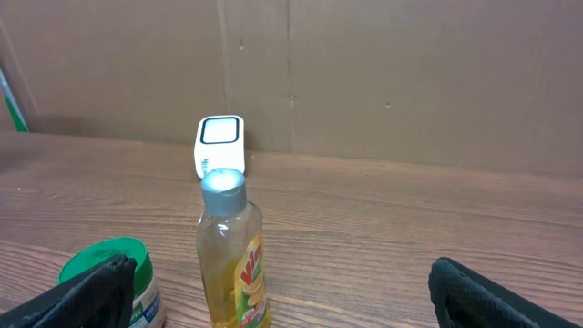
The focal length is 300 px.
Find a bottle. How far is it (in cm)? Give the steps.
Pixel: (230, 236)
Edges: (198, 252), (261, 246)
Size in pixels = sqrt((261 - 198)^2 + (252 - 246)^2) = 63 px
Actual size ≈ 4.7 cm
Depth = focal length * actual size / size in pixels = 300 * 4.7 / 63 = 22.4 cm
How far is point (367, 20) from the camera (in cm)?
51.6
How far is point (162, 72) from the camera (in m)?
0.672
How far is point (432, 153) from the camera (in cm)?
58.3
